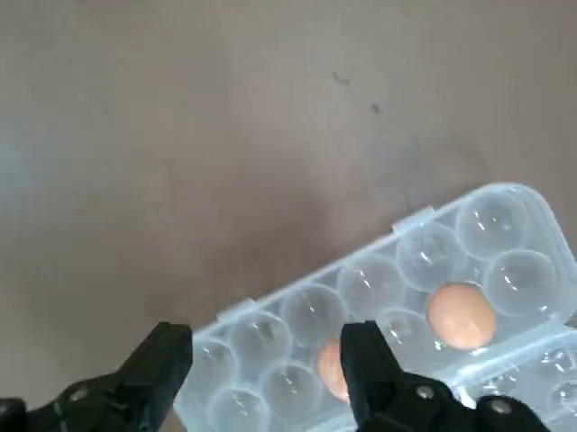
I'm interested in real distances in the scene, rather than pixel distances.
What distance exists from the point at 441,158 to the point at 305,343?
0.176 meters

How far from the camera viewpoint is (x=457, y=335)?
234 mm

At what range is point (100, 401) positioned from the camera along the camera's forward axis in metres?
0.086

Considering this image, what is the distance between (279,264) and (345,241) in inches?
2.25

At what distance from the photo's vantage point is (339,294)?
26.1cm

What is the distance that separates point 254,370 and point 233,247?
99 mm

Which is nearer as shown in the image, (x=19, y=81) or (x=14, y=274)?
(x=19, y=81)

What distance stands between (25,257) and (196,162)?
177 mm

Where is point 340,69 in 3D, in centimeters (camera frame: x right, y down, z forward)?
(3.7, -11.4, 26.4)

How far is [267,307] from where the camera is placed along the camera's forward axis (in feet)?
0.857

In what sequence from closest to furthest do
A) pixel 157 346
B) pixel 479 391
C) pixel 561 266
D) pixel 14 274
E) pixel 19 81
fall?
pixel 157 346
pixel 561 266
pixel 479 391
pixel 19 81
pixel 14 274

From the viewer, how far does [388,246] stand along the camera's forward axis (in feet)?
0.818

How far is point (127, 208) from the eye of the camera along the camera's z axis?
0.290 m

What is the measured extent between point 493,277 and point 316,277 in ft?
0.429

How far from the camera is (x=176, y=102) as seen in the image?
0.907ft

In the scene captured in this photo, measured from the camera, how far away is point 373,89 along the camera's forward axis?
0.865ft

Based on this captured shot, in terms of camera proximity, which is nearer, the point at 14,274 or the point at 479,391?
the point at 479,391

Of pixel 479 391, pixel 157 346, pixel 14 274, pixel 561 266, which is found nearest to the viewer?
pixel 157 346

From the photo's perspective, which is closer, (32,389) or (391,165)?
(391,165)

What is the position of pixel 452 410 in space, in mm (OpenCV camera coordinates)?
(38, 46, 83)

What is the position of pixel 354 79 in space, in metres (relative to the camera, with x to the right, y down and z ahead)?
(0.048, -0.107, 0.264)

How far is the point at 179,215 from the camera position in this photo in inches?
11.32

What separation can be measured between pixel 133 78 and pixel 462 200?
0.265 metres
